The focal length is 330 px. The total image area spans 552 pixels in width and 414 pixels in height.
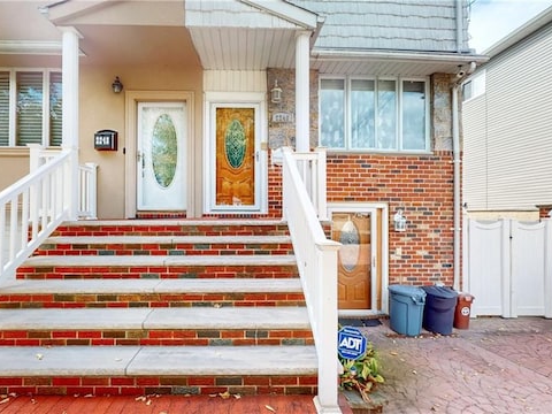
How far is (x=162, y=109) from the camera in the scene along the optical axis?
17.8ft

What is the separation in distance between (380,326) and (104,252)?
14.0ft

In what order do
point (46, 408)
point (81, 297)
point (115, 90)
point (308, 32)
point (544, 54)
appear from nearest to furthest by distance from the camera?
point (46, 408)
point (81, 297)
point (308, 32)
point (115, 90)
point (544, 54)

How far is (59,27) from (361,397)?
5220 mm

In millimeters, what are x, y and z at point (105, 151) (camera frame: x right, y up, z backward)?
(-2800, 914, -5152)

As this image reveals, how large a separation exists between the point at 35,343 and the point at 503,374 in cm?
455

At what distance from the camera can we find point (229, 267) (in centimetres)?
334

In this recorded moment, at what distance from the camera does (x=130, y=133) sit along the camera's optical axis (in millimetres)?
5238

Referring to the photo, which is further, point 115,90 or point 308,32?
point 115,90

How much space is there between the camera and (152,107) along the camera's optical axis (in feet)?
17.7

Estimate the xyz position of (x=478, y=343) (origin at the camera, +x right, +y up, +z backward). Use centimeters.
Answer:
(277, -187, -474)

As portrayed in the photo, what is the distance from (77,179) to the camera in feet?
13.7

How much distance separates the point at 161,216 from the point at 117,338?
3005 millimetres

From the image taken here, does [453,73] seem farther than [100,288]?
Yes

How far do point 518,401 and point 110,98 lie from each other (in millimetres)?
6364

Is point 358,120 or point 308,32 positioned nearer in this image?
point 308,32

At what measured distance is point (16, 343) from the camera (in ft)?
8.12

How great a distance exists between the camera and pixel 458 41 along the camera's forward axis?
19.7 feet

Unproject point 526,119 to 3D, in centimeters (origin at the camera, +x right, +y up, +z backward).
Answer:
(609, 216, -854)

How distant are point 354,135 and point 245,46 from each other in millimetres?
2417

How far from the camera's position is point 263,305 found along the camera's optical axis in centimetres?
300

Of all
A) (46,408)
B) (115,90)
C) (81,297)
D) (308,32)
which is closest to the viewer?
(46,408)

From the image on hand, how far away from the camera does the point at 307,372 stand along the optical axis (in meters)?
2.31
